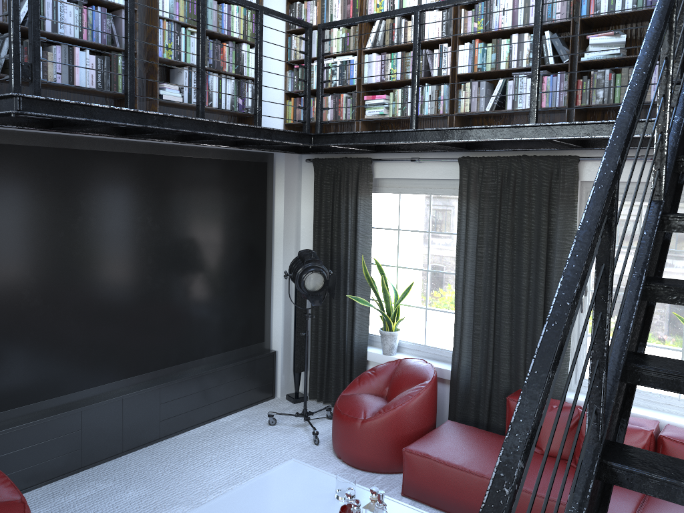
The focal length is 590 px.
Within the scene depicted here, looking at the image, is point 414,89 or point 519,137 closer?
point 519,137

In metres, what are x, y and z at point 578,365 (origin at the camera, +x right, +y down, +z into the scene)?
(1.79, 1.01, 4.48)

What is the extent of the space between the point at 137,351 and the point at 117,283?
1.92 ft

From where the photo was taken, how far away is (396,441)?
4348 mm

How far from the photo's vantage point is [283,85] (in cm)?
564

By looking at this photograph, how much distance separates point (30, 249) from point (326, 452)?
2670 millimetres

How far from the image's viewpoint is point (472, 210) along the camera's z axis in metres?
4.70

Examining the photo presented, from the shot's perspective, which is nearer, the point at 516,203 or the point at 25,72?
the point at 25,72

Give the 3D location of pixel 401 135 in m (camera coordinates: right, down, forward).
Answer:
(0.41, -0.68, 4.13)

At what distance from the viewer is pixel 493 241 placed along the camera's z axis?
15.1 ft

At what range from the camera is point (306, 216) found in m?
5.92

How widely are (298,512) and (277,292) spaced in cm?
269

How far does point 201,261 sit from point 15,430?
187 centimetres

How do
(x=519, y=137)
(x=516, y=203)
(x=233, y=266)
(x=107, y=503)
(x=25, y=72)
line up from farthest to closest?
(x=233, y=266), (x=516, y=203), (x=107, y=503), (x=519, y=137), (x=25, y=72)

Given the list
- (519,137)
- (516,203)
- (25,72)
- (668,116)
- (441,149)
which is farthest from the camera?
(441,149)

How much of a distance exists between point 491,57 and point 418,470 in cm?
299

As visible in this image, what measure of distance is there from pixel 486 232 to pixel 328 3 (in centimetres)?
250

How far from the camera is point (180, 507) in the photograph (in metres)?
3.86

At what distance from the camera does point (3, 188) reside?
12.6 feet

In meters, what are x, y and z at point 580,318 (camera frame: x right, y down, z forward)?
(1.80, 0.65, 4.47)

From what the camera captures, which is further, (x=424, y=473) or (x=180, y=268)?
(x=180, y=268)

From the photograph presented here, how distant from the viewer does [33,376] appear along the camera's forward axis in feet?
13.3

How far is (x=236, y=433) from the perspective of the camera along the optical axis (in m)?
5.03
